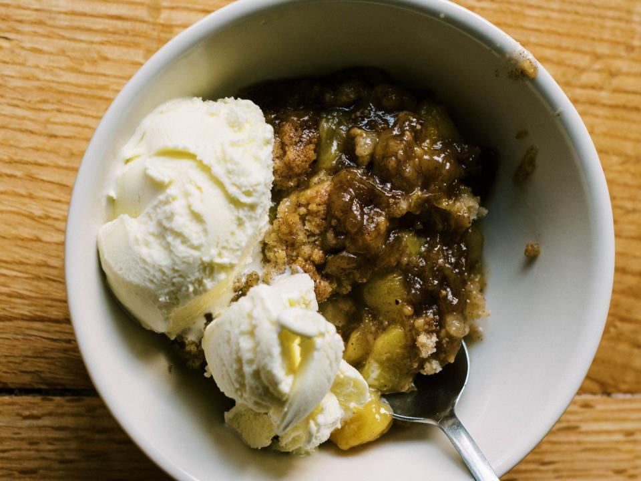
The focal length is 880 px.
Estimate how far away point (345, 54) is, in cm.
28.6
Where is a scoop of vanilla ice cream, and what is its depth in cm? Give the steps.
Location: (186, 208)
Edges: (144, 325), (228, 98)
Size in pixels = sqrt((228 - 144)^2 + (325 - 98)^2) = 242 px
Actual size: about 7.1 cm
Depth = focal length * actual size / size in pixels = 880 * 7.1 / 242 = 25.8 cm
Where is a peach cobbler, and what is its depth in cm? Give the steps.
Location: (377, 218)
Edges: (329, 77), (431, 373)
Size in pixels = sqrt((431 - 329)^2 + (373 - 77)^2) = 313 px
Actual size: about 10.1 cm
Depth = focal length * actual size / size in pixels = 880 * 10.1 / 313 = 28.4 cm
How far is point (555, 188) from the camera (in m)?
0.281
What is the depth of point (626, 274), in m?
0.319
